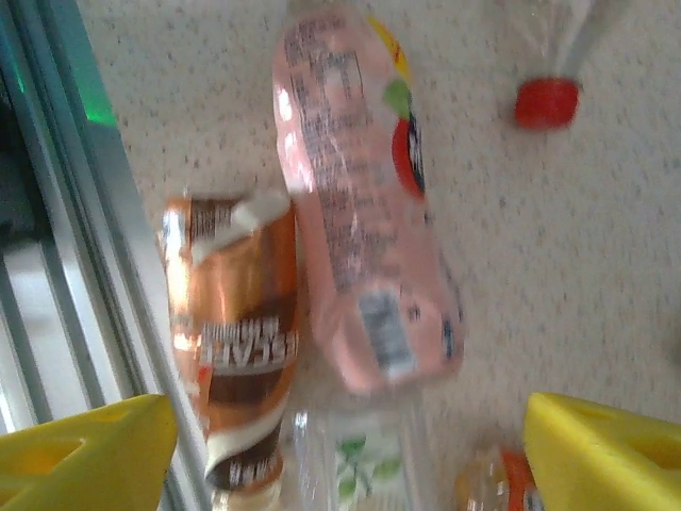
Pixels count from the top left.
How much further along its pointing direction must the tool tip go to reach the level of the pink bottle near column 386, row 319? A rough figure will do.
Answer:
7 cm
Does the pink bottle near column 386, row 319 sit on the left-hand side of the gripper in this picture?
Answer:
nope
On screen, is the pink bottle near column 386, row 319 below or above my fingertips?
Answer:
above
